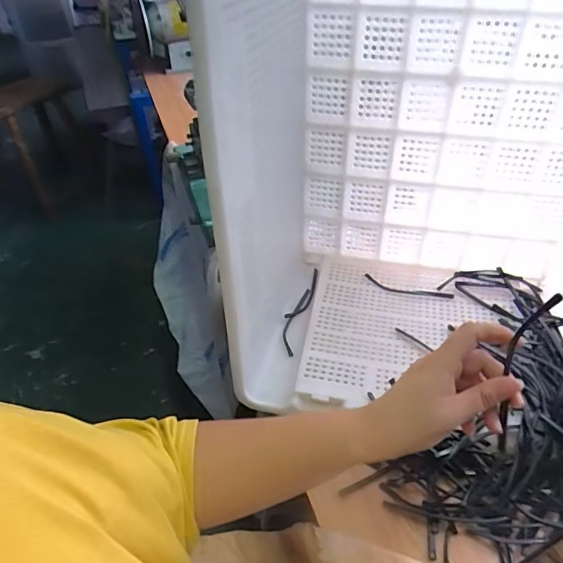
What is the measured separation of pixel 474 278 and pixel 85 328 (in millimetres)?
1497

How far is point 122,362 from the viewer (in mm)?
1678

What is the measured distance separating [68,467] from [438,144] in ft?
1.92

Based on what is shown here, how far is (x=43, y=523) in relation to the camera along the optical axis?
0.22m

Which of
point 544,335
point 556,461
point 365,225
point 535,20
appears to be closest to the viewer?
point 556,461

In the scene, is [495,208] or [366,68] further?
[495,208]

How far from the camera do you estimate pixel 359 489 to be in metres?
0.51

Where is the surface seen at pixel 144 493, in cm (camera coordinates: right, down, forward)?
(-9.2, 14.3, 31.7)

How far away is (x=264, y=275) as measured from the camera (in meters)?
0.60

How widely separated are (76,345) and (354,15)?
1533mm

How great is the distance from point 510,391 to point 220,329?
57.4 cm

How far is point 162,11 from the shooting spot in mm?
1382

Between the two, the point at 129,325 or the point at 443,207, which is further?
the point at 129,325

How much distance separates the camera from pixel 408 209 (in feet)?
2.34

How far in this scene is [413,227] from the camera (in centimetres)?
72.7

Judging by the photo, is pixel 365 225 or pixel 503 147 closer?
pixel 503 147

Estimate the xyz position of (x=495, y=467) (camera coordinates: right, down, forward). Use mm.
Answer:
(230, 200, 494)

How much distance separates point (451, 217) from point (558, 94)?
0.20m

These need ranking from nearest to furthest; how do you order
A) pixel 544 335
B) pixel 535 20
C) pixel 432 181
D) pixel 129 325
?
pixel 535 20, pixel 544 335, pixel 432 181, pixel 129 325

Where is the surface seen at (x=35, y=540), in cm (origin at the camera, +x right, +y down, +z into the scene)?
(-10.8, 11.4, 20.8)

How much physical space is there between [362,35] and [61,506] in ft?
1.92

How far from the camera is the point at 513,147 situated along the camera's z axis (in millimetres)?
629

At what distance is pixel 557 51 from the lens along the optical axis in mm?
556
